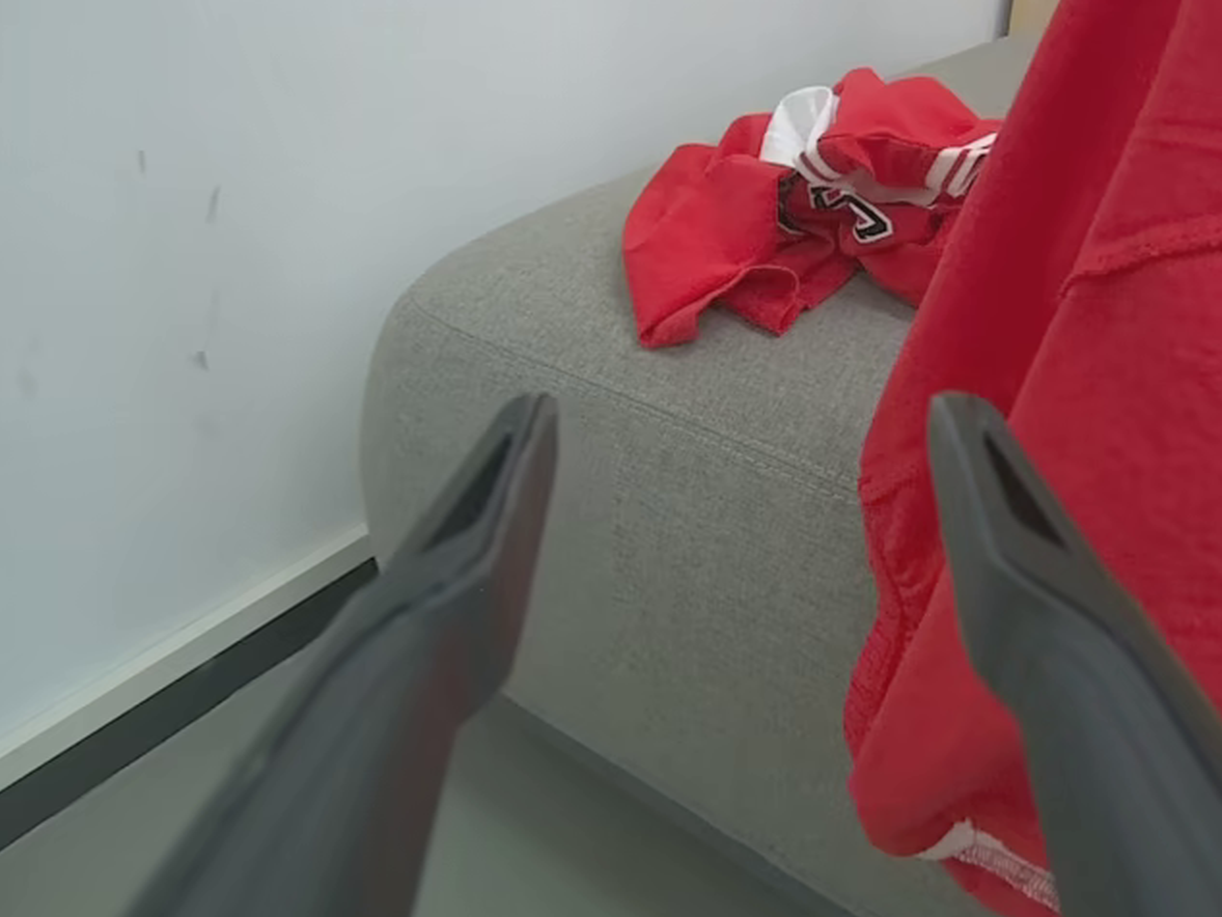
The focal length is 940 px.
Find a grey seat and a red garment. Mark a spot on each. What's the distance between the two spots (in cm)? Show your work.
Grey seat: pixel (703, 580), depth ≈ 42.3 cm
Red garment: pixel (833, 180), depth ≈ 43.5 cm
Difference across the image ≈ 19.4 cm
Depth difference = 43.5 - 42.3 = 1.2 cm
Distance = √(difference across the image² + depth difference²) = √(19.4² + 1.2²) = 19.4 cm
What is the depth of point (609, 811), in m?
0.597
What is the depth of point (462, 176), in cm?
70.3
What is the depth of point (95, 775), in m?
0.579
